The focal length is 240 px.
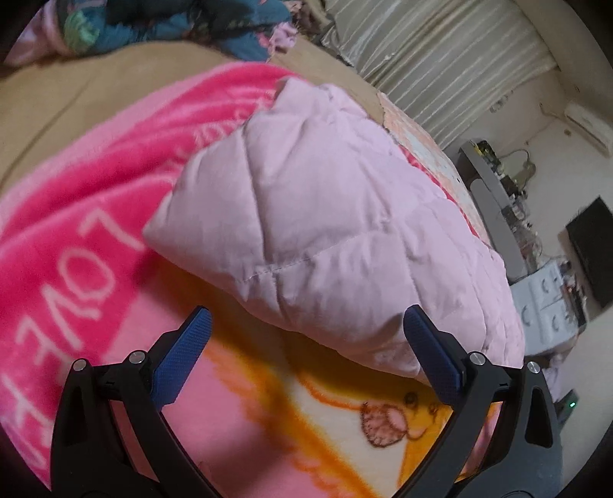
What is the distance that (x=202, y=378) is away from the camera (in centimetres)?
11.7

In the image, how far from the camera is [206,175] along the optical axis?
0.321 feet

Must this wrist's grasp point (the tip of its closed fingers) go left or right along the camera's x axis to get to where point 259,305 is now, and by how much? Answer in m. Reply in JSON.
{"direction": "left", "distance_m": 0.022}

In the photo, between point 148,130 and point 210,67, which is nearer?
point 148,130

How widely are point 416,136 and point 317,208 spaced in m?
1.154

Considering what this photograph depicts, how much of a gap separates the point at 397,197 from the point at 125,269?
0.583 ft

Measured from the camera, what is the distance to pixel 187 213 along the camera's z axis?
96mm

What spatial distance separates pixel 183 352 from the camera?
3.09 inches

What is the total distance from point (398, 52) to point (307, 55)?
160.8 centimetres

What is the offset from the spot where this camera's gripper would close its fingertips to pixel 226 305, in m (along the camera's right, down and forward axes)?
(-0.054, 0.007, 0.020)

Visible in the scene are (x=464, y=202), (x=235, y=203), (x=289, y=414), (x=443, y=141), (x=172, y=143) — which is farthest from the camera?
(x=443, y=141)

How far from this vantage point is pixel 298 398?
133 millimetres

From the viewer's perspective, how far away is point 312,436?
0.386ft

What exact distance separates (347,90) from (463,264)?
85.4cm

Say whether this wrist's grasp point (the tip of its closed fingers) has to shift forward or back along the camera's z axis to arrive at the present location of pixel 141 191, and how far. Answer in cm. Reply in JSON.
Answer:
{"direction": "forward", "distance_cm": 2.1}

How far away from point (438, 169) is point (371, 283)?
0.981 meters

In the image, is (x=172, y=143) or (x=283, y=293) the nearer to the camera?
(x=283, y=293)

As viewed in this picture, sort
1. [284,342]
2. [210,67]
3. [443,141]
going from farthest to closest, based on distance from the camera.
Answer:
[443,141] → [210,67] → [284,342]

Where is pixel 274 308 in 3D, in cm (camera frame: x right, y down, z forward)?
(-1.5, 3.0, 10.8)

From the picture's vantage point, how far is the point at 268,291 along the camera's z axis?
104 millimetres

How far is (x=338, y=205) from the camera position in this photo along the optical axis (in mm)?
107

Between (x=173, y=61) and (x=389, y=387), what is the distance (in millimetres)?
587

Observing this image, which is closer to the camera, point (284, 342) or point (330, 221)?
point (330, 221)

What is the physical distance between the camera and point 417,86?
186.2 cm

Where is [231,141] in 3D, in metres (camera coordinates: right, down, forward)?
(-0.036, -0.050, 0.102)

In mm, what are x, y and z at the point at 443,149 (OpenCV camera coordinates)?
(1635, -1120, 2291)

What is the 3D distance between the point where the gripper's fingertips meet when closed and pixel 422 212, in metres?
0.090
